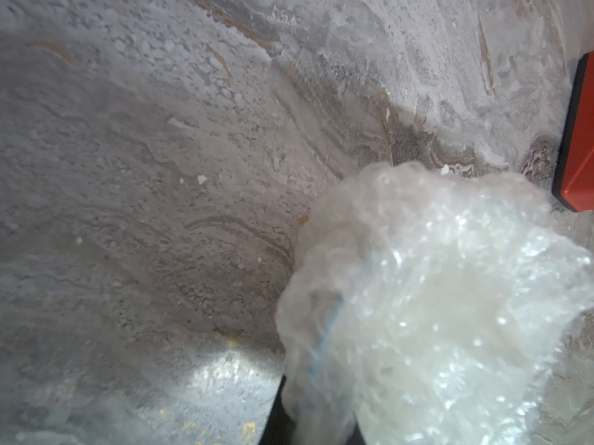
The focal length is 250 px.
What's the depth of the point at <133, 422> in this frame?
10.2 centimeters
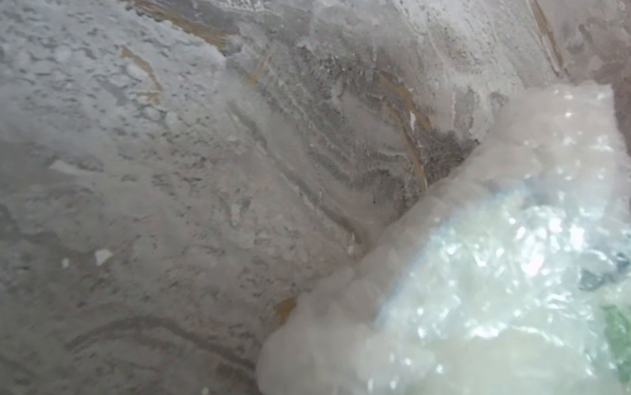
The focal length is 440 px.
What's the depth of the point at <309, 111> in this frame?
14.3 centimeters
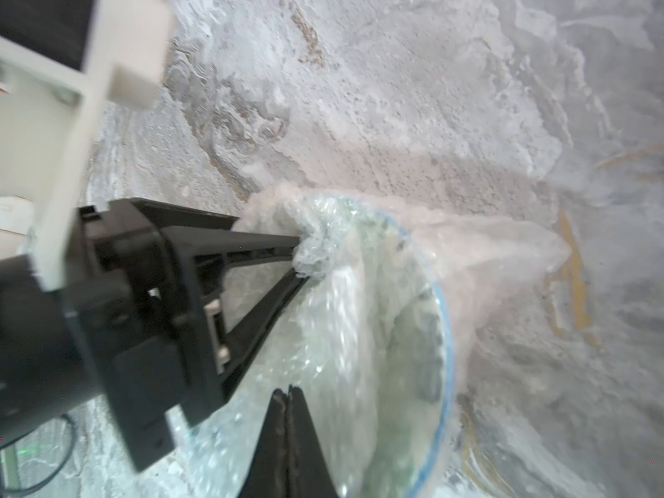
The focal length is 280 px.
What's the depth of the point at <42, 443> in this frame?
23.8 centimeters
